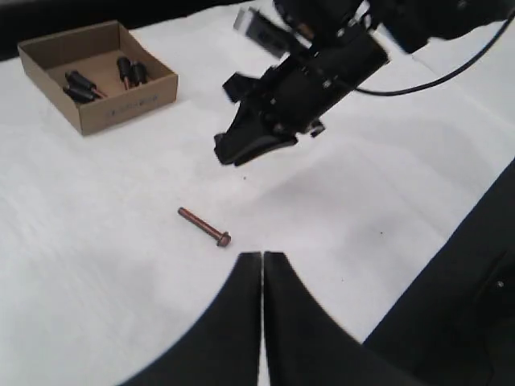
**To push the box seen at (121, 108) off the nearer of the photo's left and right edges, which side of it do I poke, right or left?**
Right

**Which direction, right or left, would a camera pan that heads away from the box seen at (121, 108)?**
Right

